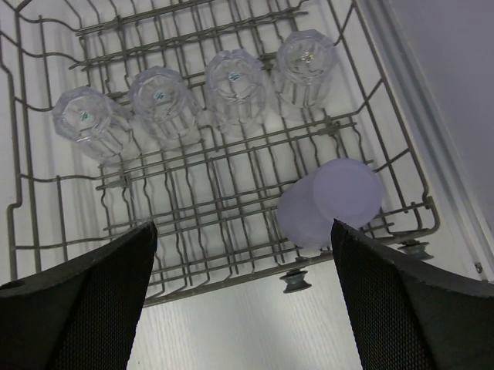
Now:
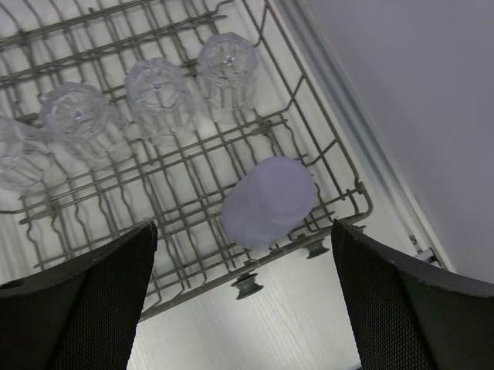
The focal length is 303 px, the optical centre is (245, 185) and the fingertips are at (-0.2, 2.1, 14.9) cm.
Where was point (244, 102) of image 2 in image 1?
[315, 100]
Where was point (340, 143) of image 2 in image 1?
[412, 153]
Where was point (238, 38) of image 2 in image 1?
[320, 35]
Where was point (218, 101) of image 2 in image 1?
[290, 97]
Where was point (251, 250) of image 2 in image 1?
[301, 248]
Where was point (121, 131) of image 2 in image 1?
[194, 116]
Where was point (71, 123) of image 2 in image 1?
[151, 104]
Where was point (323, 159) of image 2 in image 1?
[390, 168]
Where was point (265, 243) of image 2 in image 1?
[317, 243]
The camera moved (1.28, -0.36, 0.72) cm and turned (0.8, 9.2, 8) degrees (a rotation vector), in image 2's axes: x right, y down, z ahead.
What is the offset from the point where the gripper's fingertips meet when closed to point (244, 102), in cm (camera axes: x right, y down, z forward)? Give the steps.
Same point in image 1: (315, 100)
Lens distortion: small
With the camera's turn undone = (315, 100) rotated by (-0.8, -9.2, -8) degrees = (253, 101)
Parallax in x = 253 - 244 = 9 px, too small to triangulate
Estimated depth ≈ 38.4 cm
Right of the camera ≈ -0.2 cm
Down from the camera ≈ -10.7 cm
From the fingertips = (right, down, depth) - fingertips = (-0.2, -10.7, 38.4) - (-0.2, 2.1, 14.9) = (0.0, -12.8, 23.5) cm
Between the fingers? no
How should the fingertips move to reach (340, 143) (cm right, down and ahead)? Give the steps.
Same point in image 1: (412, 153)
Lens distortion: small
With the camera's turn undone = (412, 153) rotated by (-0.8, -9.2, -8) degrees = (348, 141)
Parallax in x = 348 - 340 = 8 px, too small to triangulate
Estimated depth ≈ 32.0 cm
Right of the camera = (x - centre x) · depth / focal length = (340 - 245) · 32.0 / 303 = 10.0 cm
Down from the camera = (y - centre y) · depth / focal length = (143 - 185) · 32.0 / 303 = -4.4 cm
From the fingertips = (right, down, depth) - fingertips = (10.0, -4.4, 32.0) - (-0.2, 2.1, 14.9) = (10.2, -6.5, 17.1) cm
Between the fingers? no
